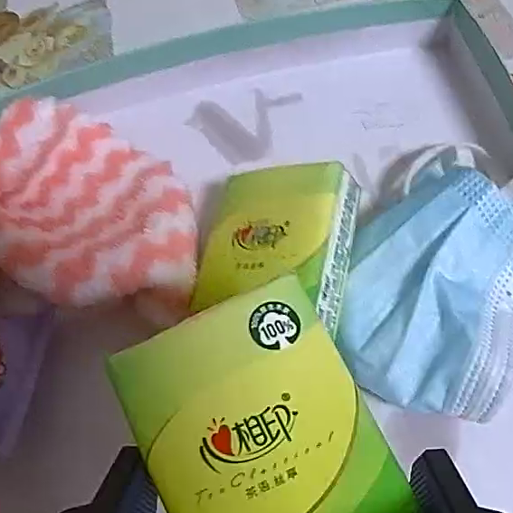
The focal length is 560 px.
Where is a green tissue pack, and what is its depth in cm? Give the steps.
Pixel: (267, 451)
Endpoints: (158, 497), (364, 401)
Span in pixels = sqrt((364 - 158)^2 + (497 - 401)^2) = 227 px
Actual span: about 4.6 cm
Distance from the camera = focal length * actual span / span in pixels = 560 * 4.6 / 227 = 11.3 cm
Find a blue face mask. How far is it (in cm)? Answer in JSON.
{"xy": [438, 290], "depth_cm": 17.2}
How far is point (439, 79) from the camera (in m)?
0.225
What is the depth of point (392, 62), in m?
0.230
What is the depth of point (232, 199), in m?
0.189
